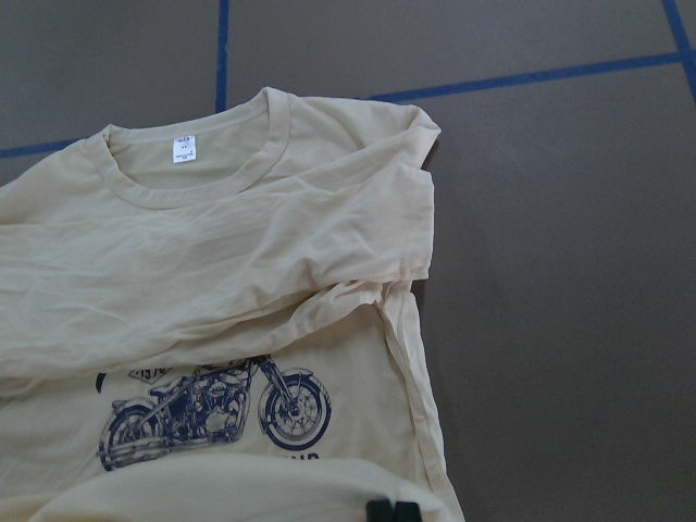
Compared with the spot at pixel (x=252, y=415), is the spot at pixel (x=1, y=90) farther from the camera?
a) Yes
b) No

a

Where along the depth axis is the spot at pixel (x=468, y=53), counting from the camera?
a) 10.8 in
b) 44.2 in
c) 17.2 in
d) 27.6 in

c

I need to know if the spot at pixel (x=485, y=370) is closer than 6 in to the camera.
a) No
b) Yes

a

